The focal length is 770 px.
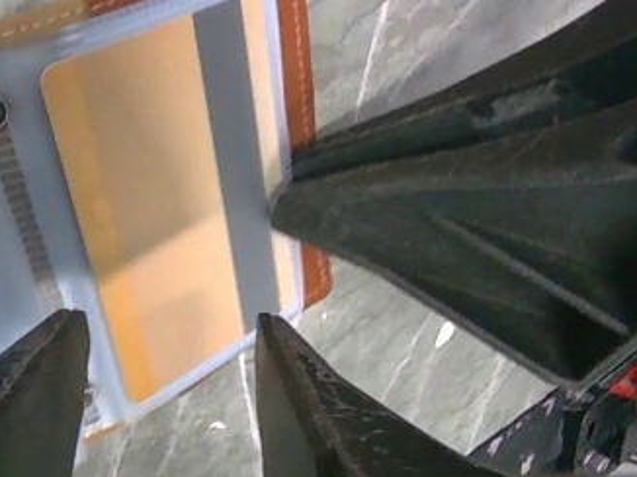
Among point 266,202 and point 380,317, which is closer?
point 266,202

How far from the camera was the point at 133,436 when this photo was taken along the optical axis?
19.7 cm

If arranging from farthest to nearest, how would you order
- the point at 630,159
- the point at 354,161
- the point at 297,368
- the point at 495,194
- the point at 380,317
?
the point at 380,317 > the point at 354,161 > the point at 495,194 > the point at 630,159 > the point at 297,368

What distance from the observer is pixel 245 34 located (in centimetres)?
16.8

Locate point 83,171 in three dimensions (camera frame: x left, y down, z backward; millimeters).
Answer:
(49, -14, -153)

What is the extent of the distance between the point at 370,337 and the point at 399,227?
86 millimetres

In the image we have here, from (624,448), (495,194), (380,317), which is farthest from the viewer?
(624,448)

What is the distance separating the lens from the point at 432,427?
306 mm

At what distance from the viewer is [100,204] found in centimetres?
15.8

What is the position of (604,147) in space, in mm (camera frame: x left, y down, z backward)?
(-51, -16, -146)

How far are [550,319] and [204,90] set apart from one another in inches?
3.73

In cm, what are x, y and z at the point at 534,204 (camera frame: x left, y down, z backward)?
(-4.4, -0.7, -16.6)

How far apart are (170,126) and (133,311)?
0.044 m

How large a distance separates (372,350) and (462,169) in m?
0.112

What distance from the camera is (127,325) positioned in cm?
17.3

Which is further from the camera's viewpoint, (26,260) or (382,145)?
(382,145)

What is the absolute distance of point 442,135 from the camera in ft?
0.587

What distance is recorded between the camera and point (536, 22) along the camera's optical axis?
0.260 m

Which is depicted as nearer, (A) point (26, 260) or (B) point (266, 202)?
(A) point (26, 260)

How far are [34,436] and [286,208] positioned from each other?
3.67 inches

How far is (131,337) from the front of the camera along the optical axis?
0.574ft

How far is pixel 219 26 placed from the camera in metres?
0.162

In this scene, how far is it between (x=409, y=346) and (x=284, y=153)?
4.26 inches
